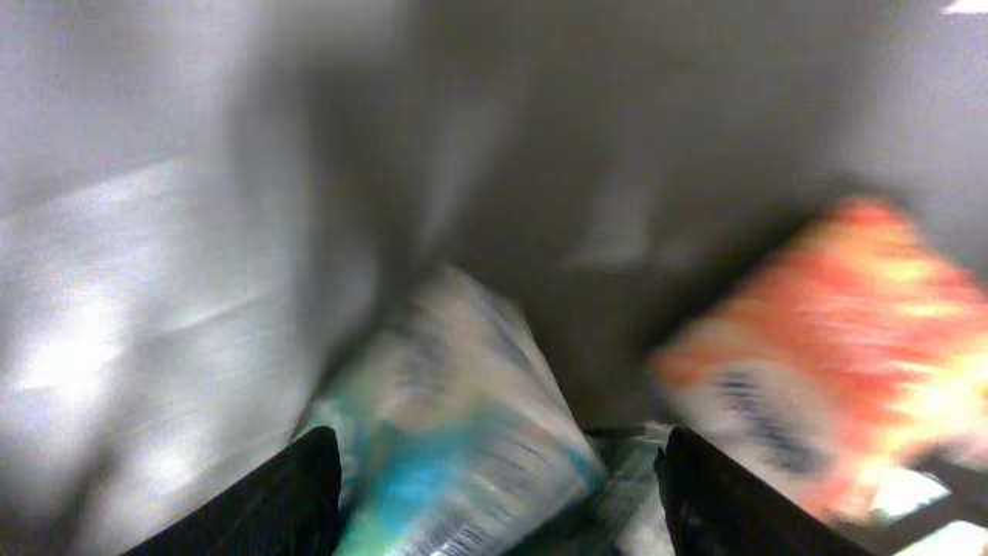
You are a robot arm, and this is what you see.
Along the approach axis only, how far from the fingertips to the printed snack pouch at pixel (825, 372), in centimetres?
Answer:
2.8 cm
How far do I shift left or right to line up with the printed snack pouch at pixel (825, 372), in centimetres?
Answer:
right: 8.0 cm
